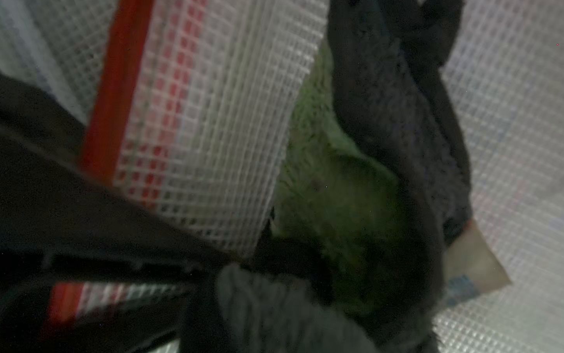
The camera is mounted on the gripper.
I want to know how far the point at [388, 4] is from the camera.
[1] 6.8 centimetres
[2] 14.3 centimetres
[1] 6.8 centimetres
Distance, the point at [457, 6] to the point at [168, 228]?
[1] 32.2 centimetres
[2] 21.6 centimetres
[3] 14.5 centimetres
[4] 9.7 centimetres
[4] 9.7 centimetres
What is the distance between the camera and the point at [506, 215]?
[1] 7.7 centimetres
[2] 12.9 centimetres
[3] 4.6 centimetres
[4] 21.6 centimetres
[1] 7.7 centimetres
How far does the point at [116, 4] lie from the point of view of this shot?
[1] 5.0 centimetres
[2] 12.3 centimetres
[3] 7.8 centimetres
[3] 7.8 centimetres
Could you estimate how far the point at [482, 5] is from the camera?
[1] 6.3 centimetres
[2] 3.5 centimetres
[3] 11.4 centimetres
[1] 6.3 centimetres
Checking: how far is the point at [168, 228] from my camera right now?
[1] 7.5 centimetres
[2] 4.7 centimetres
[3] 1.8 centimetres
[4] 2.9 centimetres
[1] 7.5 centimetres
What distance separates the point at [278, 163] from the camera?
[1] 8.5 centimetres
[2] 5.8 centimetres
[1] 8.5 centimetres
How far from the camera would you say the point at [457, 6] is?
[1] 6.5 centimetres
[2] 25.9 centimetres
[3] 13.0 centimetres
[1] 6.5 centimetres
